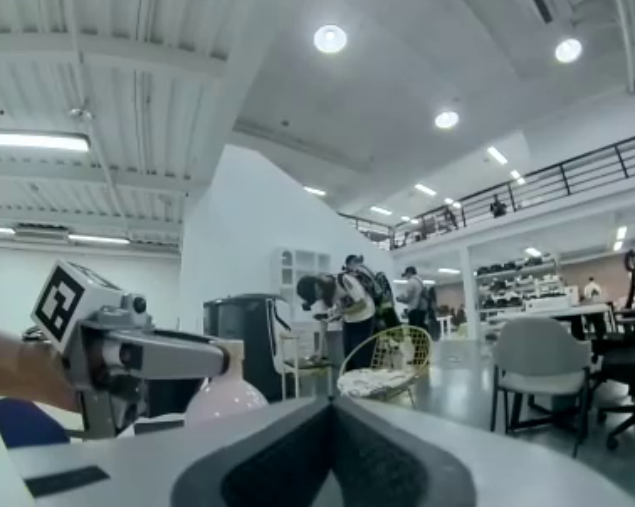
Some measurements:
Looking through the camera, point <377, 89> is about 476.1 cm away.
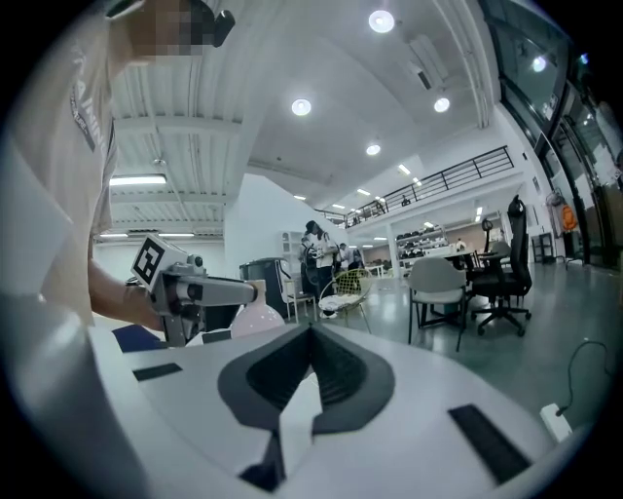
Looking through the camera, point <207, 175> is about 209.7 cm away.
